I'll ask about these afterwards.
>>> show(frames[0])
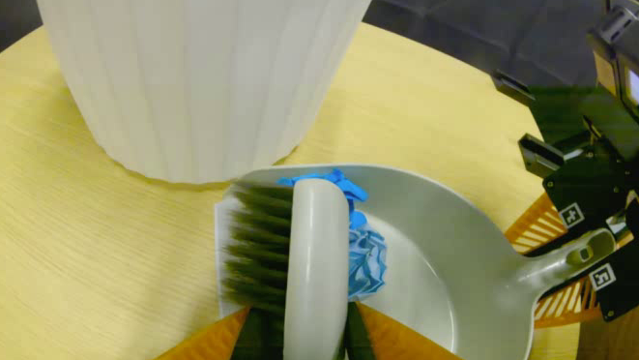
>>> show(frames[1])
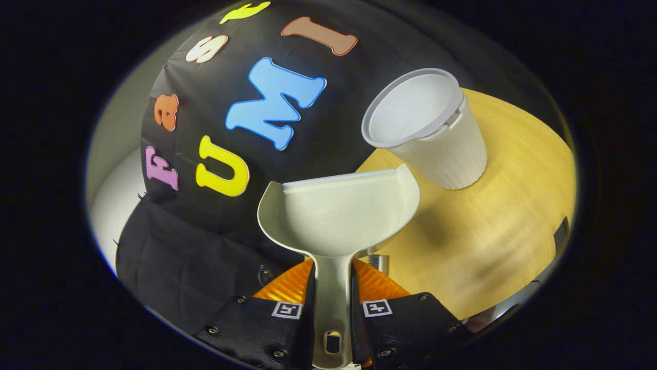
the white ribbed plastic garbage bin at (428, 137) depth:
0.25 m
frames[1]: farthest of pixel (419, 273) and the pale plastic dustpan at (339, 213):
Pixel (419, 273)
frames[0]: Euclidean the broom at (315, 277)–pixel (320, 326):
0.02 m
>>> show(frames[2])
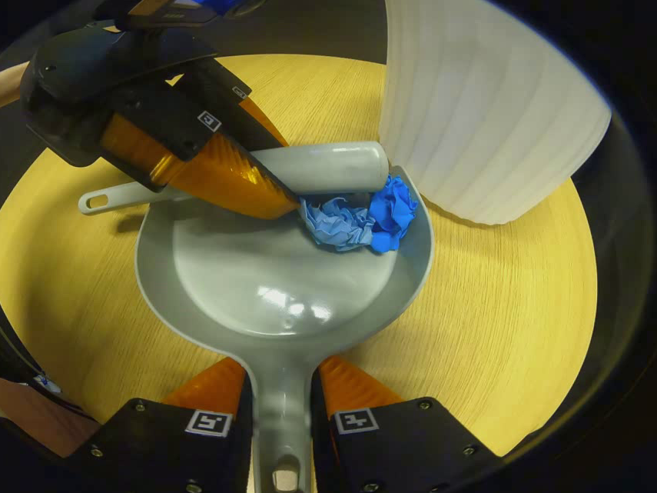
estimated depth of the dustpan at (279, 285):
0.16 m
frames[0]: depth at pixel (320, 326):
0.10 m
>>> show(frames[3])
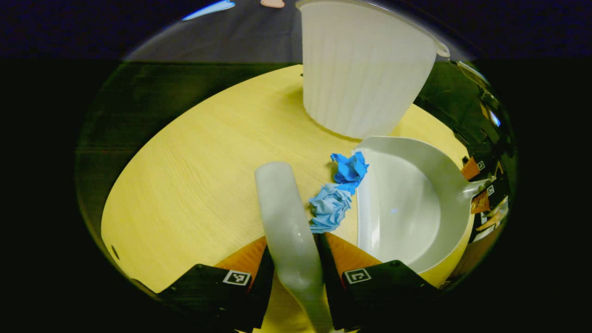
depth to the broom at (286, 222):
0.10 m
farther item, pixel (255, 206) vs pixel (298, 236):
Pixel (255, 206)
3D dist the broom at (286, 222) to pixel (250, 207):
0.07 m
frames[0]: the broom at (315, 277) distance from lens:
0.11 m
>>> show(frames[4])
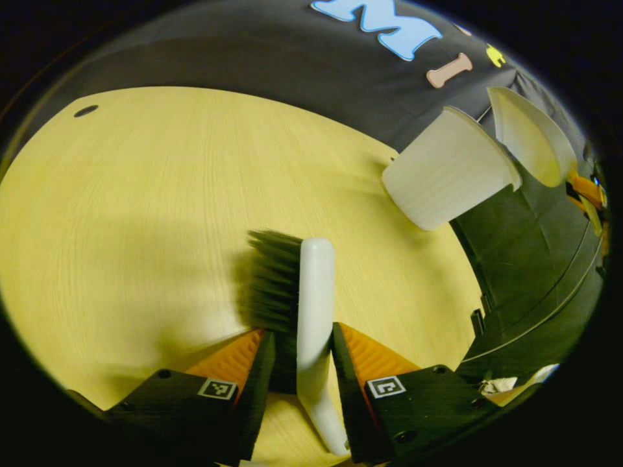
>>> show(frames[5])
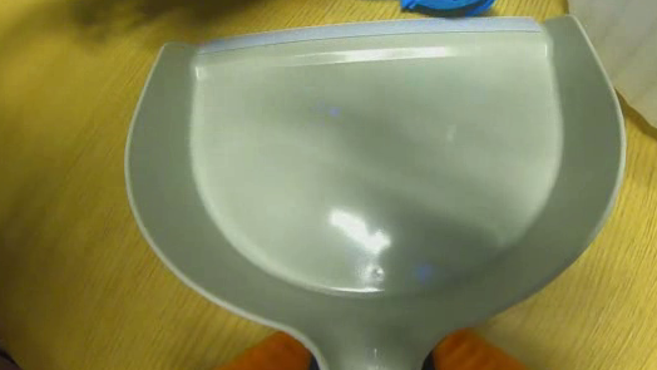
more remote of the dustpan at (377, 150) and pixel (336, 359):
The dustpan at (377, 150)
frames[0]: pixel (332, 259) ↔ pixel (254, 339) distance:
0.05 m
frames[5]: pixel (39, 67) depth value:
0.29 m
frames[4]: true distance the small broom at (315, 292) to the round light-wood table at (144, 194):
0.15 m
